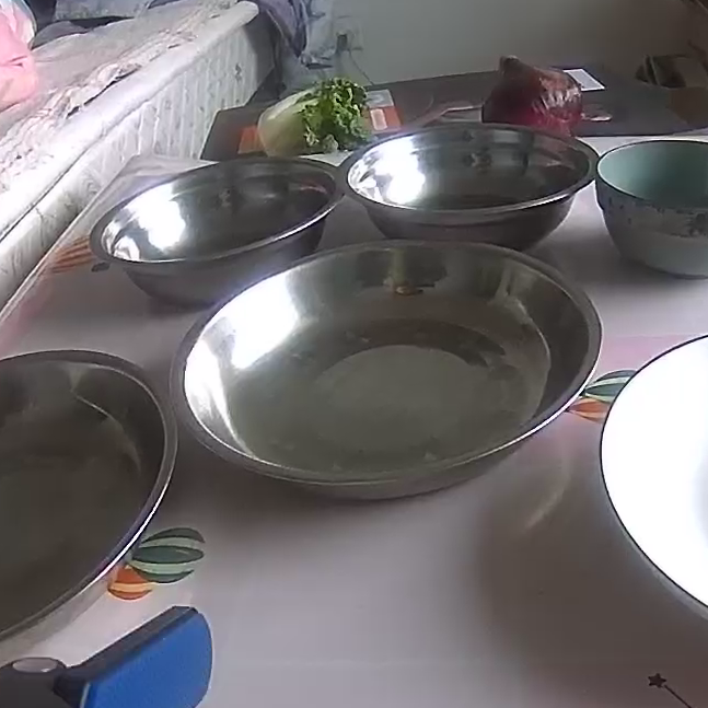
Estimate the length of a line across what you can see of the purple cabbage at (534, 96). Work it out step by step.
Actual size: about 8.9 cm
Opposite edges: (491, 88), (582, 106)
Size in pixels = sqrt((582 - 491)^2 + (106 - 88)^2) = 93 px
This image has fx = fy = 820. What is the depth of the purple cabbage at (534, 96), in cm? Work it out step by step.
Depth = focal length * actual size / size in pixels = 820 * 8.9 / 93 = 78.5 cm
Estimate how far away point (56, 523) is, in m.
0.326
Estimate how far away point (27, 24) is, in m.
1.161
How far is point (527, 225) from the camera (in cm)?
46.6
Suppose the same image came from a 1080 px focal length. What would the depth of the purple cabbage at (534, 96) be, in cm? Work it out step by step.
Depth = focal length * actual size / size in pixels = 1080 * 8.9 / 93 = 103.4 cm
